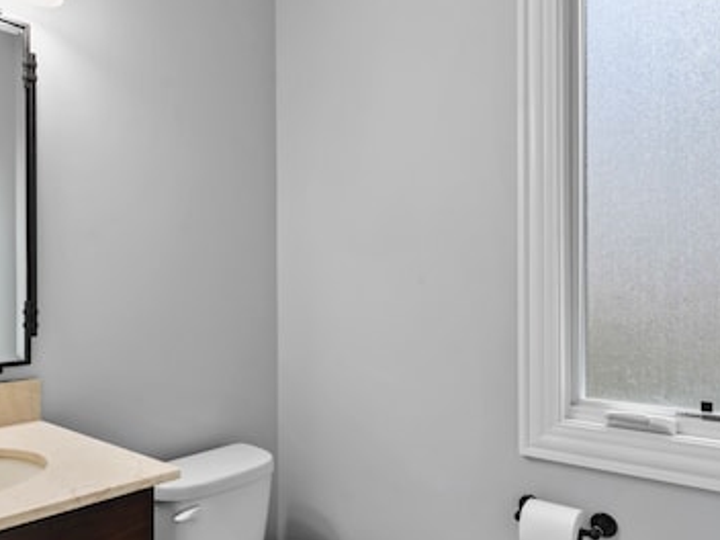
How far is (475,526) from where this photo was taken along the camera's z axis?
1.70 m

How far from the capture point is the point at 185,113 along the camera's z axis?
1837 millimetres

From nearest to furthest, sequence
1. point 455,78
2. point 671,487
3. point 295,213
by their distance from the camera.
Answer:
point 671,487 < point 455,78 < point 295,213

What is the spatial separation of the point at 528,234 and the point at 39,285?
3.95 feet

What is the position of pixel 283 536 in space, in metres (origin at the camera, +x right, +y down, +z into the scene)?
(-0.27, 0.91, 2.11)

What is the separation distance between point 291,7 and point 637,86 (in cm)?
111

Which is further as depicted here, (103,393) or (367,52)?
(367,52)

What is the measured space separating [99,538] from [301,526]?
45.4 inches

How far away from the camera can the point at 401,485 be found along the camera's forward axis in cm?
184

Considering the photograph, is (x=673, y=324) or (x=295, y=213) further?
(x=295, y=213)

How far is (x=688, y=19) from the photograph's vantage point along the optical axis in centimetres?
153

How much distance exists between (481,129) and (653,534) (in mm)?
1029

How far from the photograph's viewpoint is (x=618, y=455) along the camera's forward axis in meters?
1.49

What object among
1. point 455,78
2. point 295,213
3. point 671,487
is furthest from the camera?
point 295,213

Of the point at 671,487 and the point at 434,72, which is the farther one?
the point at 434,72

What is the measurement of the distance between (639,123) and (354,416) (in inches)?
42.7

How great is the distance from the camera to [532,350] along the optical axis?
5.26ft

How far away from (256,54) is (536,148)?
100 centimetres

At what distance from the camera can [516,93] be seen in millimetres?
1652

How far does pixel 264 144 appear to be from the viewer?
212cm

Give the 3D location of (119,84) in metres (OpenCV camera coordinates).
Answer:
(-0.65, -0.50, 1.65)

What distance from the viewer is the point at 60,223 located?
1.51m

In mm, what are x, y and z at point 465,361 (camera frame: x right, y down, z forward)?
(272, 246, 1733)
